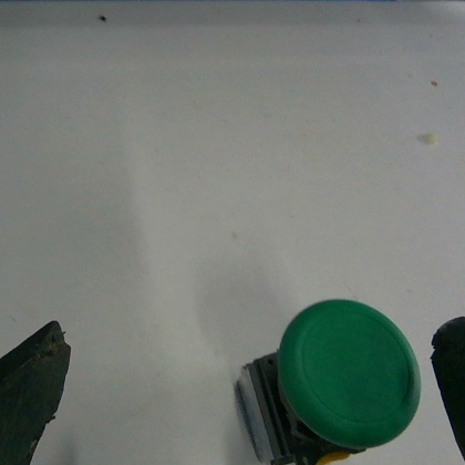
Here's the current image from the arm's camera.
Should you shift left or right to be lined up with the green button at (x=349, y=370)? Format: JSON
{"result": "right"}
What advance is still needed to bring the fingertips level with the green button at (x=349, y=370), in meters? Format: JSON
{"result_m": 0.006}
